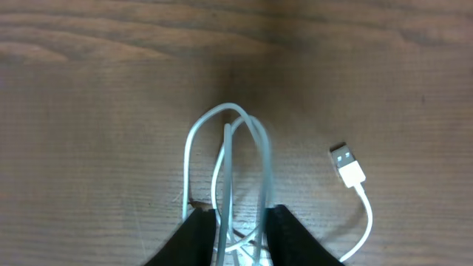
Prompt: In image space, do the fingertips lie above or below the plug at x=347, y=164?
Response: below

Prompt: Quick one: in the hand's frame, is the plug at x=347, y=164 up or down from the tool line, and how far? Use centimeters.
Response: 2.2 centimeters down

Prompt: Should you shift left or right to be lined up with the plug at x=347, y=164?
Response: right

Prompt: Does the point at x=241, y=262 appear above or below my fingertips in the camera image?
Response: below

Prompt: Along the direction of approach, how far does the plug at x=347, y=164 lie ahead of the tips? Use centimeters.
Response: 7.2 centimeters

